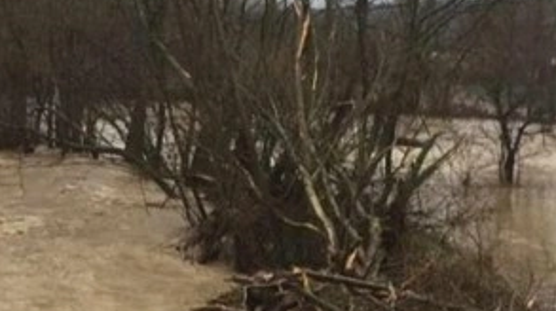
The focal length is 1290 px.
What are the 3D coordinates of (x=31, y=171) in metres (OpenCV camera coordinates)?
(-4.45, 0.29, 23.20)

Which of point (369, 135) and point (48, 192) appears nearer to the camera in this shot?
point (369, 135)

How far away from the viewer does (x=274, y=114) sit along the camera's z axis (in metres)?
12.6

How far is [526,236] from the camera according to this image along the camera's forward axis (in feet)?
61.2

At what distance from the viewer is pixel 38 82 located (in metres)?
24.1

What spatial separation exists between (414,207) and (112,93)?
27.2ft

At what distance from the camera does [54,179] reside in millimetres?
22231

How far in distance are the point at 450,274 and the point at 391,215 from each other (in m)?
2.36

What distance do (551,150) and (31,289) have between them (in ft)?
72.1

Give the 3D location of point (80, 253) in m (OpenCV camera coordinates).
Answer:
(-2.22, 1.10, 14.47)

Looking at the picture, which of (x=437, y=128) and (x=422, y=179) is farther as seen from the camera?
(x=437, y=128)

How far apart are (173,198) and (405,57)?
12.0ft

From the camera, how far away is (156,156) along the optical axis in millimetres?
16835

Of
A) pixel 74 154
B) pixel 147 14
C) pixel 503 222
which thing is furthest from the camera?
pixel 74 154

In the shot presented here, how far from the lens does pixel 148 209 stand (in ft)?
61.6

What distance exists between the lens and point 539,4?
2314cm

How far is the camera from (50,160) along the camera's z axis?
2483 cm

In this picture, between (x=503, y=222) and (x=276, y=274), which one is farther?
(x=503, y=222)

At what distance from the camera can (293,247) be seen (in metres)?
12.6

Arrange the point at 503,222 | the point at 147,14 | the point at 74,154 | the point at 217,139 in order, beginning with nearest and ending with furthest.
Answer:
the point at 217,139
the point at 147,14
the point at 503,222
the point at 74,154

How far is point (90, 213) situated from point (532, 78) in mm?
12283

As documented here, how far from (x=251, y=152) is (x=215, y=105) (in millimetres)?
1254

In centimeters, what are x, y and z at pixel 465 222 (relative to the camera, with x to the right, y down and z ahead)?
(201, 73, 1398)
